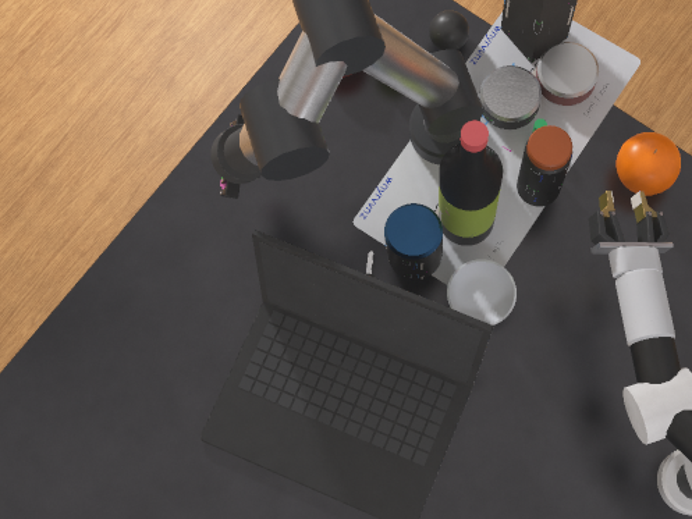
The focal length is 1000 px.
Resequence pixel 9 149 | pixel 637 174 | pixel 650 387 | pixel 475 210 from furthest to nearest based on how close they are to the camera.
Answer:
pixel 9 149 → pixel 637 174 → pixel 475 210 → pixel 650 387

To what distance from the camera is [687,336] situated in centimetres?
129.5

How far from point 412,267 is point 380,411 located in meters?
0.190

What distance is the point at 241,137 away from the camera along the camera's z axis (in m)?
1.112

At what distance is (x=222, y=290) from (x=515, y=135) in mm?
459

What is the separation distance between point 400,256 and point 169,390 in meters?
0.360

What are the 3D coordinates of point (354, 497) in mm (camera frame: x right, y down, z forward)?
(11, 302, 1266)

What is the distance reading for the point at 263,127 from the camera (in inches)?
40.71

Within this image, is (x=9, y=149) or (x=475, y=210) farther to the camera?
(x=9, y=149)

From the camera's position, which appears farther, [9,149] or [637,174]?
[9,149]

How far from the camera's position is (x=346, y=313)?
4.135ft

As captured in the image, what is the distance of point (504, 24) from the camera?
4.631 ft

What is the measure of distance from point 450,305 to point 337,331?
15.3cm

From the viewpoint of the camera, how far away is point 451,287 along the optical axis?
1.323m

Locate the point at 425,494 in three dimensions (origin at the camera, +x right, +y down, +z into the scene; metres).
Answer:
(0.100, 0.298, 1.259)

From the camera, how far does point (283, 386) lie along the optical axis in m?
1.312

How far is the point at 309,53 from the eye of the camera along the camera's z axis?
101.6cm

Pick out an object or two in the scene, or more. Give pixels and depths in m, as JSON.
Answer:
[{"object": "bowl", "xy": [482, 291], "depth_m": 1.330}, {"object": "can", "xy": [414, 241], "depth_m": 1.247}]
